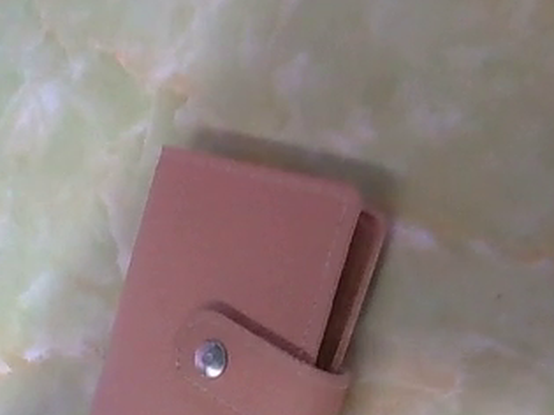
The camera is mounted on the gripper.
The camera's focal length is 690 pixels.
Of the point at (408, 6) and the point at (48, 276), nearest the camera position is the point at (408, 6).
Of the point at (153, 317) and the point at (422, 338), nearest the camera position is the point at (422, 338).
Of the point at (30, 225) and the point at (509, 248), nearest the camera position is the point at (509, 248).
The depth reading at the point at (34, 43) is 29.0 cm.
